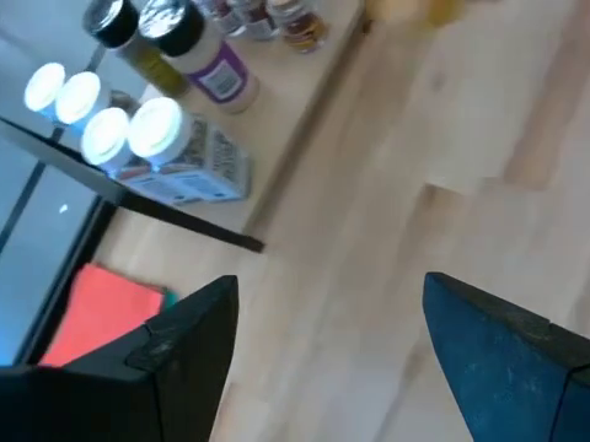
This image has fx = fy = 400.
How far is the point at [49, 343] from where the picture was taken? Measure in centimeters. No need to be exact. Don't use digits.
Forty-four centimetres
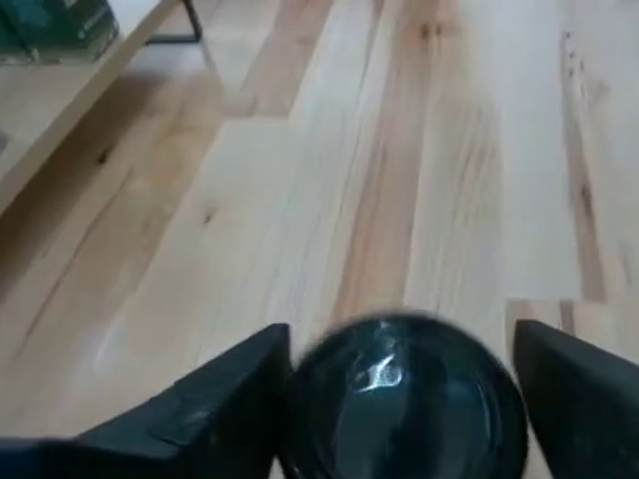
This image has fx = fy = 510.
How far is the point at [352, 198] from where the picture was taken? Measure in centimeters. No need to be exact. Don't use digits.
Twenty-seven centimetres
